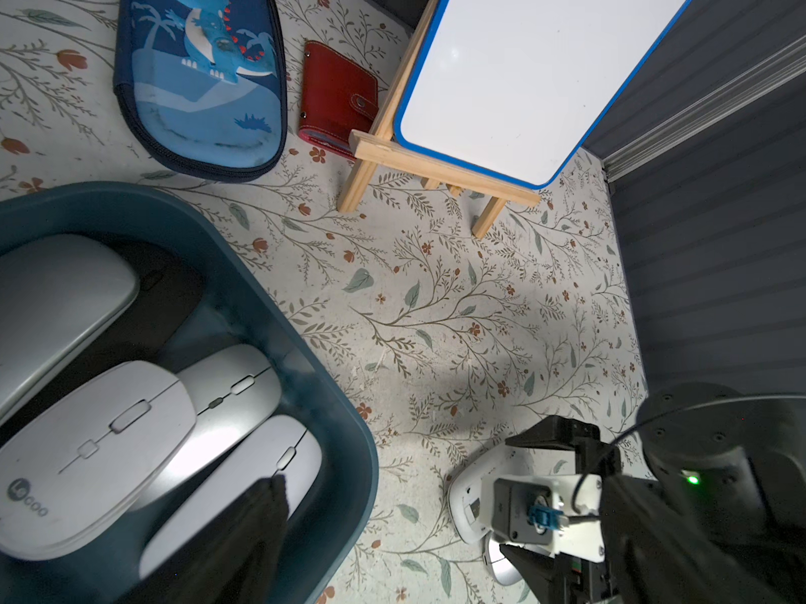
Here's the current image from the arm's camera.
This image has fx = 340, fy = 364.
<question>how far forward must the claw go to be level with the storage box at (322, 376)
Reply in plain English.</question>
<answer>About 118 millimetres, forward only.</answer>
<question>Could you tell me how far to the left or right the storage box at (322, 376) is from the fingers? Reply in plain English.</question>
<answer>Estimate: 77 millimetres to the left.</answer>
